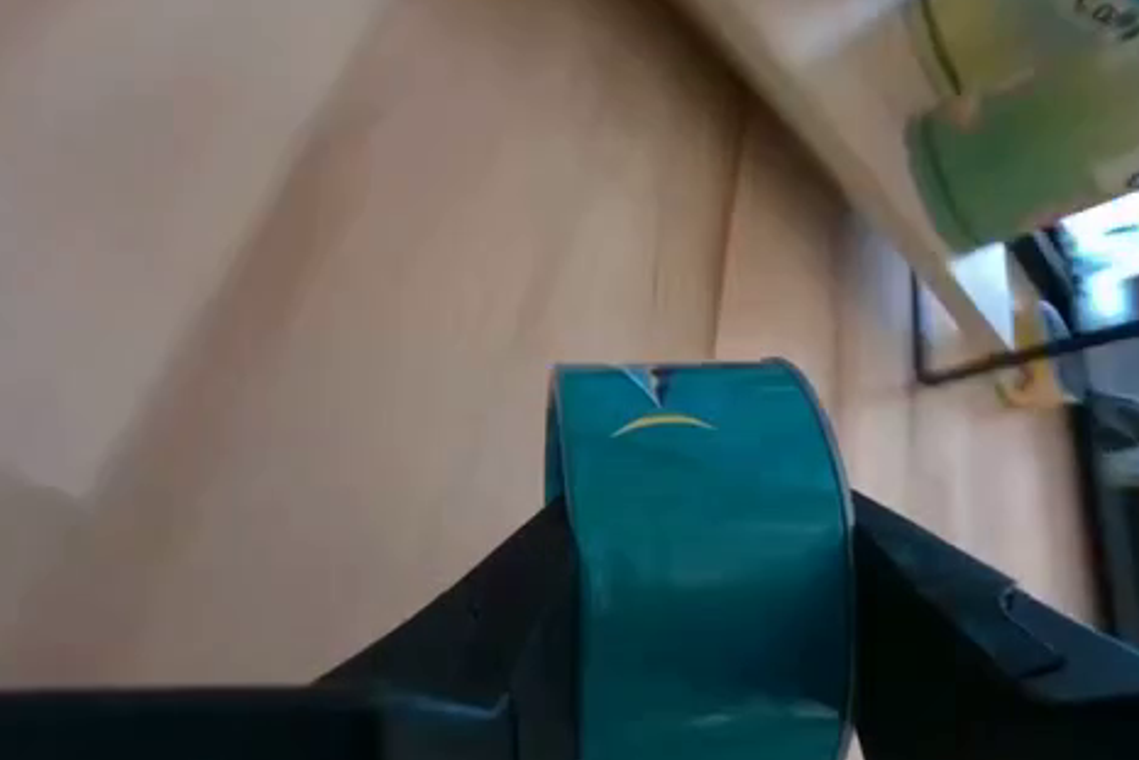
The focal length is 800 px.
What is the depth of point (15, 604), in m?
0.113
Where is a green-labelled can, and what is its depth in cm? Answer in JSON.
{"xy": [1025, 155], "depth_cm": 30.1}
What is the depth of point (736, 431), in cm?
9.7
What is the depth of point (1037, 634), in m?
0.066
